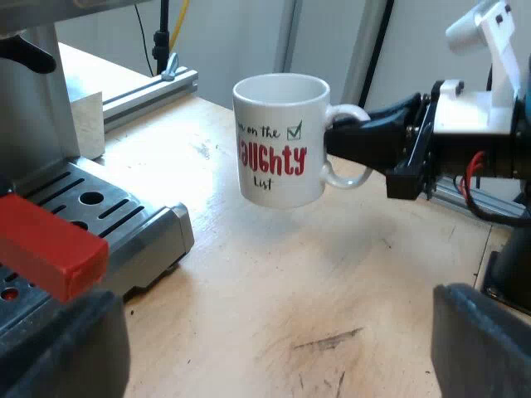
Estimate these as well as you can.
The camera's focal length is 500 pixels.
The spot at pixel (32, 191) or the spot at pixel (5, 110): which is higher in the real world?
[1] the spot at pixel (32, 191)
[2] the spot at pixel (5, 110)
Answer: 2
